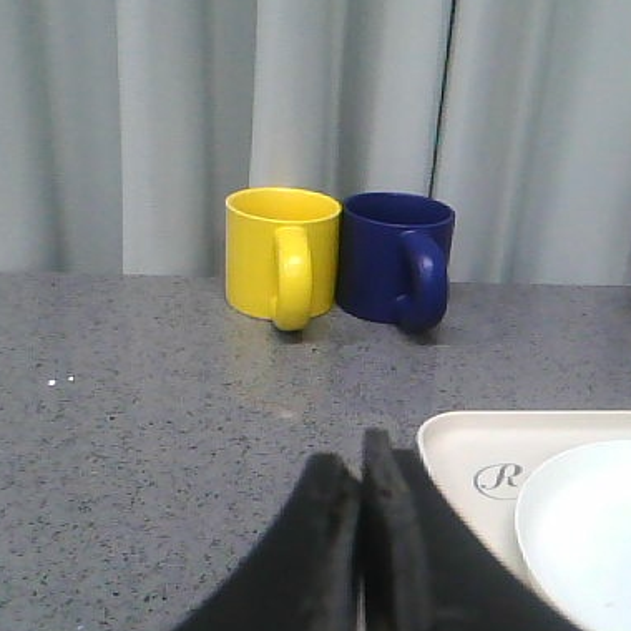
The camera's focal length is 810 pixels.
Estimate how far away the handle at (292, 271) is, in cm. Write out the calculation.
Real size ≈ 7.4 cm
Edges: (291, 329), (293, 226)
Apparent size = √((293 - 291)² + (329 - 226)²) = 103 px
Depth = focal length · real size / apparent size = 810 · 7.4 / 103 = 58.2 cm
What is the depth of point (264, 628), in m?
0.07
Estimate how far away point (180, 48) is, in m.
0.62
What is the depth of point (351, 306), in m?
0.64
